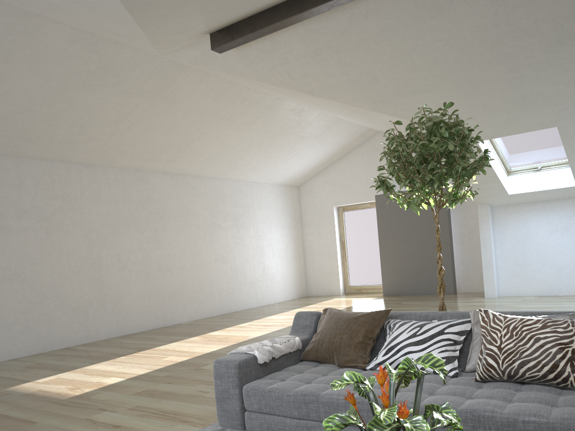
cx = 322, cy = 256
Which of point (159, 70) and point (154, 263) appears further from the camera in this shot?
point (154, 263)

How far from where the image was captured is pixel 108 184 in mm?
8101

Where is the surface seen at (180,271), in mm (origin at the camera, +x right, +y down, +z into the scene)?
(-2617, 269, 9218)

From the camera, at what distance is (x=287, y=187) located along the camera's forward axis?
1214 cm

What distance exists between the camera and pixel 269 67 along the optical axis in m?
6.14

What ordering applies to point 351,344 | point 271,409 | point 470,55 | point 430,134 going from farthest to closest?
point 470,55
point 430,134
point 351,344
point 271,409

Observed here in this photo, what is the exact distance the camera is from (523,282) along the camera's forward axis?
29.3 feet

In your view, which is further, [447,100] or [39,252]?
[39,252]

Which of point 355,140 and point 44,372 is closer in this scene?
point 44,372

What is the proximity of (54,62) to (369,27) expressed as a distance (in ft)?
11.6

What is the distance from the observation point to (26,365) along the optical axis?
6.19 meters

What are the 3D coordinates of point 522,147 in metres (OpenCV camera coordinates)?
(3.16, -1.72, 7.86)

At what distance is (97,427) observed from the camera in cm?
350

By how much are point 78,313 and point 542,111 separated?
7119 millimetres

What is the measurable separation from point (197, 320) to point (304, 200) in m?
4.48

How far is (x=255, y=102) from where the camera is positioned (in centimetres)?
807

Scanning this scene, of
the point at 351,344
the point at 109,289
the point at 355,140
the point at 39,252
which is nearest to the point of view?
the point at 351,344

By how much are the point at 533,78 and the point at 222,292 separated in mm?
6810

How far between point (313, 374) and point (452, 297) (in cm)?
724

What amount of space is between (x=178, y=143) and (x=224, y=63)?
8.22ft

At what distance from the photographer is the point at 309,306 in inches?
399

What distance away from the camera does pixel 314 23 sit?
5356 millimetres

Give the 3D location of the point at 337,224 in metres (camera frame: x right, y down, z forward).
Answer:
(0.37, -0.79, 12.09)
